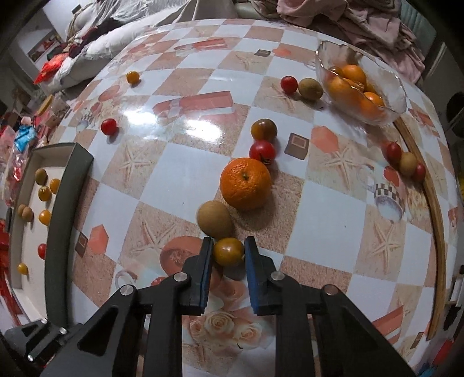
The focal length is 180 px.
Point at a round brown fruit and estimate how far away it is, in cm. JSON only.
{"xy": [215, 218], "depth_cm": 11.6}
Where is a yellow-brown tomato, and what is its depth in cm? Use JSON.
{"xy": [228, 251], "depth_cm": 11.2}
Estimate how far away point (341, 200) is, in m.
0.129
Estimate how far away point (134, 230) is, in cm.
14.1
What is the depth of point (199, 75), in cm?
19.0
